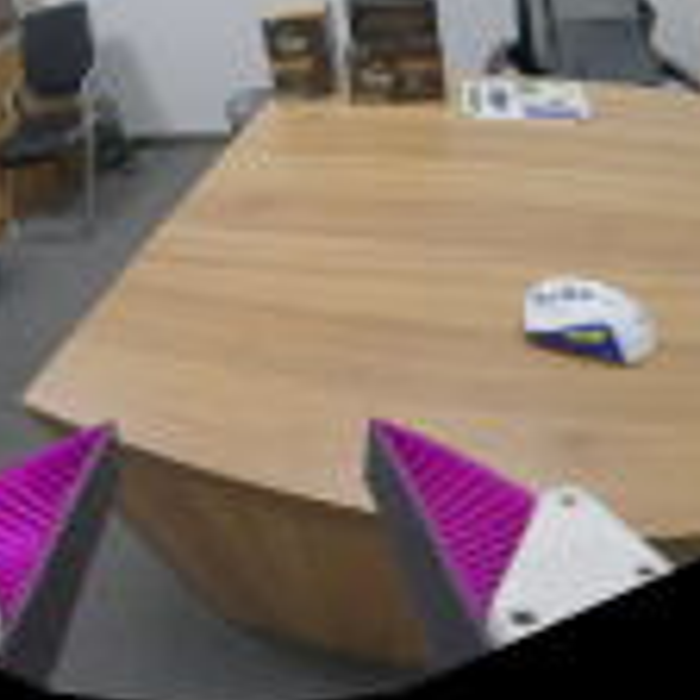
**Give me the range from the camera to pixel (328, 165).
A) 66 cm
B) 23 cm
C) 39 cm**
A)

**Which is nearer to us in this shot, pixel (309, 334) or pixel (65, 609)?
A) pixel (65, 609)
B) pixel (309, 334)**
A)

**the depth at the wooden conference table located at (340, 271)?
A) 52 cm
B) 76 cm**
A)

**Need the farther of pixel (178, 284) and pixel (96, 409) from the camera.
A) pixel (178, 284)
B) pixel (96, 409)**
A)

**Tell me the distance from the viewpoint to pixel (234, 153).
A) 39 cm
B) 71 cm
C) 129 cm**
B)

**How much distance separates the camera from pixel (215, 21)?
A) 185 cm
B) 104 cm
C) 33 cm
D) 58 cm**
A)

